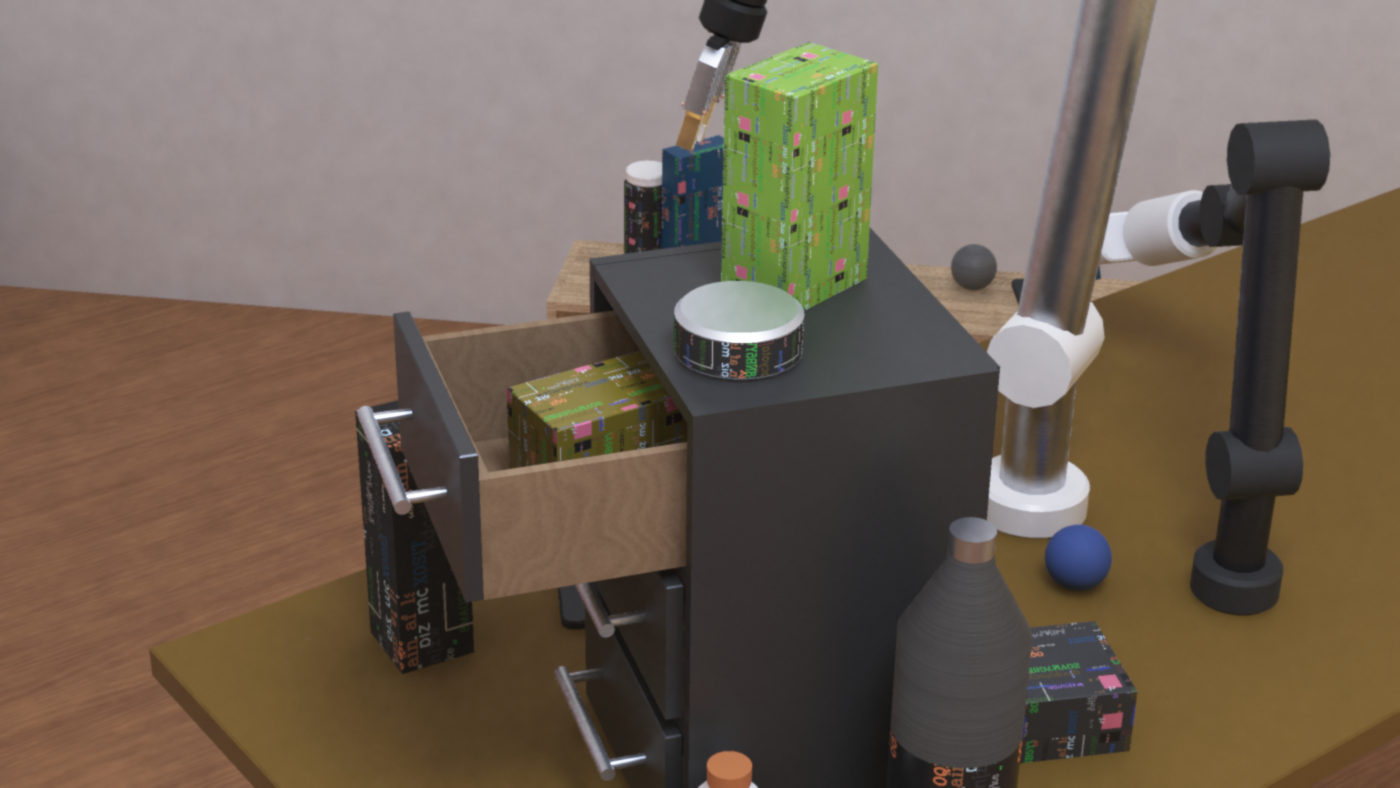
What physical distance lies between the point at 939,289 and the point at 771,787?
4.925 ft

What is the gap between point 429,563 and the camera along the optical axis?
5.832 feet

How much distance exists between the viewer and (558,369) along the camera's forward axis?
161.4 centimetres

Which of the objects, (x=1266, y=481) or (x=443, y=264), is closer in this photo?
(x=1266, y=481)

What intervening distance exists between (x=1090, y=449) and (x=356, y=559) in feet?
5.77

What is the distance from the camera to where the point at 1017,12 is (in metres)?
3.91

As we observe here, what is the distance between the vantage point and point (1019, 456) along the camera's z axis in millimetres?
1989

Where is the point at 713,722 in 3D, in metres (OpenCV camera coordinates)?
(0.009, 0.223, 1.532)

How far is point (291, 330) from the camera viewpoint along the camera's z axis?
4322 millimetres

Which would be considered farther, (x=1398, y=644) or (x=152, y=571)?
(x=152, y=571)

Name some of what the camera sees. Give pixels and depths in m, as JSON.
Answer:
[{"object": "ball", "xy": [1078, 557], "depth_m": 1.897}, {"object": "bottle", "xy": [960, 673], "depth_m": 1.434}]

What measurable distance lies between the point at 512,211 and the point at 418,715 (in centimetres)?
254.4

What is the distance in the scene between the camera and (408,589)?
5.834 feet

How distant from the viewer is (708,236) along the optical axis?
3.01m

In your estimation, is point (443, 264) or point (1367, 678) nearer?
point (1367, 678)

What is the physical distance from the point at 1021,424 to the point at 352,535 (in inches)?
75.71

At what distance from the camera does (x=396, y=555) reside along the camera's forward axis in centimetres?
175.8

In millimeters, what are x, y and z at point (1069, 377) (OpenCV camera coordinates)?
(314, -14, 1916)
